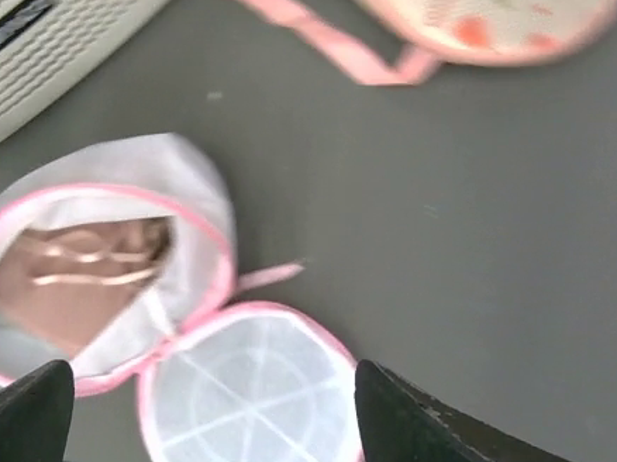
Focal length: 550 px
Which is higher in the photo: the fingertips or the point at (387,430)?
the fingertips
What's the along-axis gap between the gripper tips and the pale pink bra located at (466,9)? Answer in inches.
approximately 11.0 inches
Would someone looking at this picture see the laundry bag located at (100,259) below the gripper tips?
no
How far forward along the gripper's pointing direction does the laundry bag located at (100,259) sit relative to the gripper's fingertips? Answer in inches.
approximately 6.8 inches
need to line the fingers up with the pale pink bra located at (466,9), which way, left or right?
right
